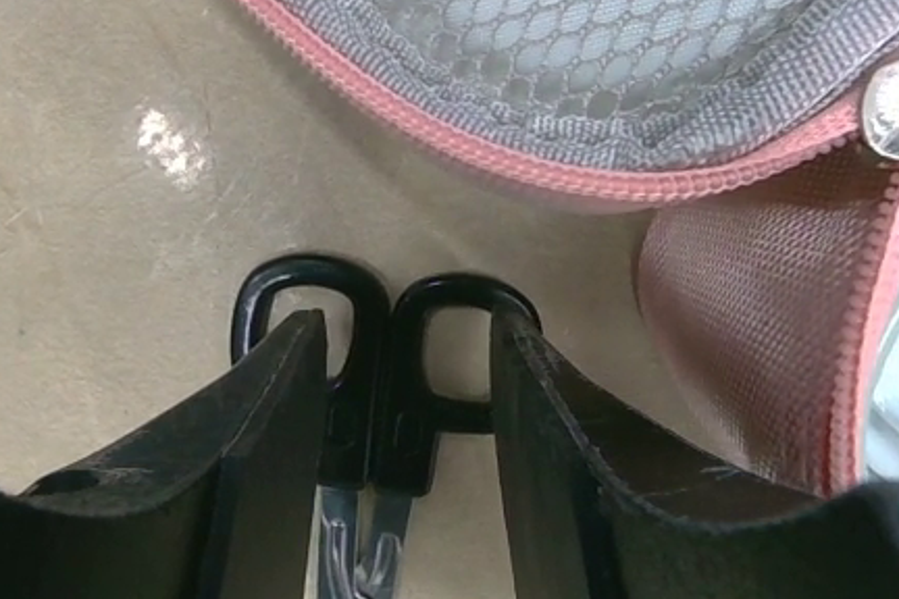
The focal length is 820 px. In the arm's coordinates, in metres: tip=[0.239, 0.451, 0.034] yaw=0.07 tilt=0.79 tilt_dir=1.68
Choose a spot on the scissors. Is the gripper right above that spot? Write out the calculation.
Scissors: pixel (386, 425)
Spot straight below the gripper: (410, 312)
Offset right in the picture ~ -0.005 m
Offset up in the picture ~ -0.025 m
Picture right, in the arm's axes = (cos(yaw), sin(yaw)) = (cos(0.07), sin(0.07)) = (0.998, 0.070)
Picture up, in the arm's axes = (-sin(yaw), cos(yaw)) = (-0.070, 0.998)
Move = offset right * picture right + offset up * picture up = -0.005 * (0.998, 0.070) + (-0.025) * (-0.070, 0.998) = (-0.003, -0.025) m
New position = tip + move = (0.239, 0.451) + (-0.003, -0.025) = (0.236, 0.426) m
Length of the move = sqrt((-0.003)**2 + (-0.025)**2) = 0.025 m
Lined up (within 0.02 m)? 0.025 >= 0.02, so no
